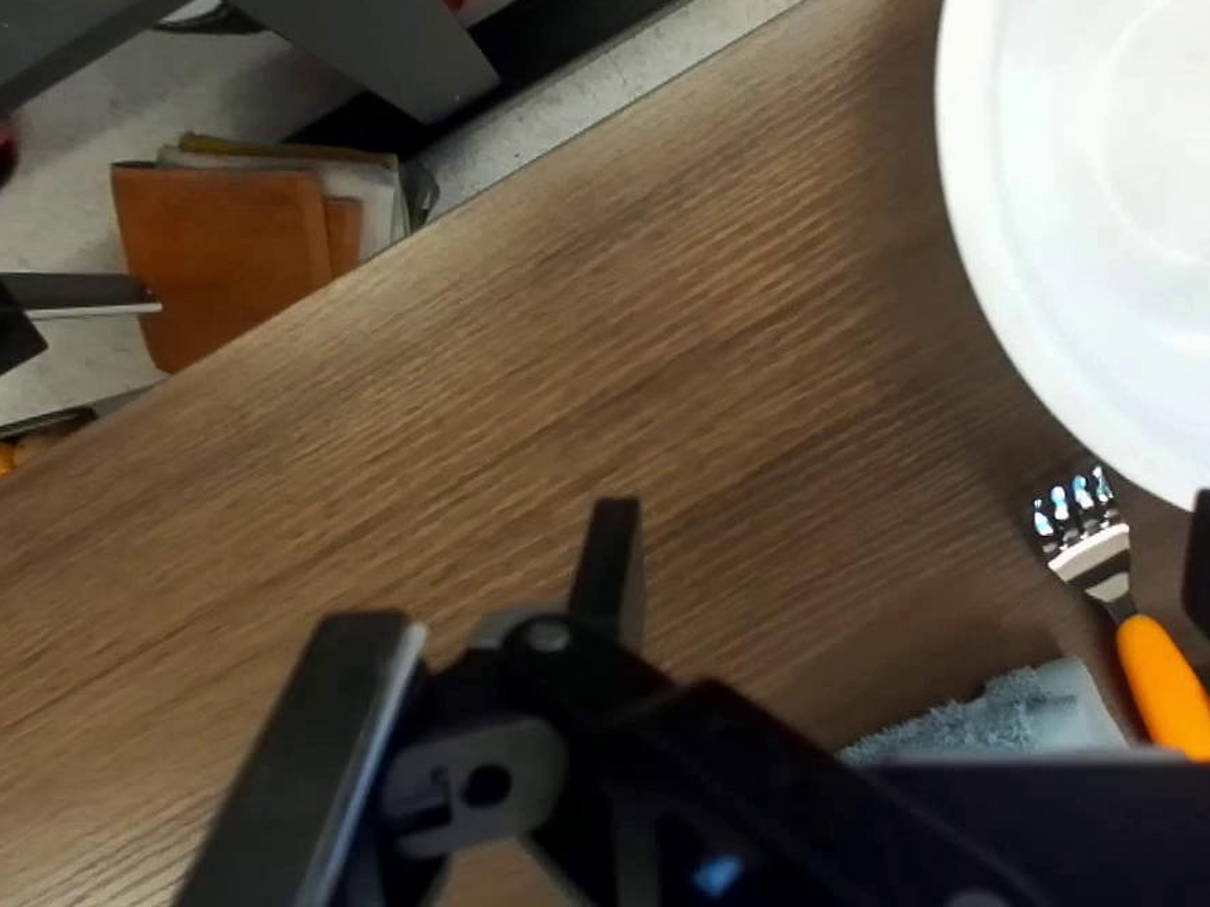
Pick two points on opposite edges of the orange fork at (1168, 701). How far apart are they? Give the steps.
Actual size ≈ 2.2 cm
Edge pixels: (1138, 717), (1202, 684)
Apparent size = √((1202 - 1138)² + (717 - 684)²) = 72 px
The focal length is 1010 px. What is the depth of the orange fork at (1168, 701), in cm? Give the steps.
Distance from the camera = focal length × actual size / apparent size = 1010 × 2.2 / 72 = 30.9 cm
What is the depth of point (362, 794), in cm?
8.9
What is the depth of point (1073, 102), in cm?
28.0
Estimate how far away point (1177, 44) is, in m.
0.28
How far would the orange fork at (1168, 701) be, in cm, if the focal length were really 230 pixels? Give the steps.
Distance from the camera = focal length × actual size / apparent size = 230 × 2.2 / 72 = 7.0 cm
